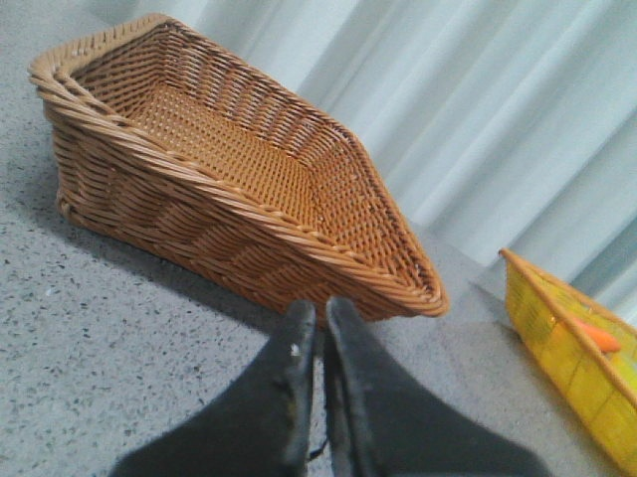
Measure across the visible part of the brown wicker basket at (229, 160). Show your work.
Actual span ≈ 24.2 cm
Edges: (30, 80), (423, 251)
Apparent span = √((423 - 30)² + (251 - 80)²) = 429 px
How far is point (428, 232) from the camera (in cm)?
72.7
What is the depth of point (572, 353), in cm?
44.2
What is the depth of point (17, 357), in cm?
16.9
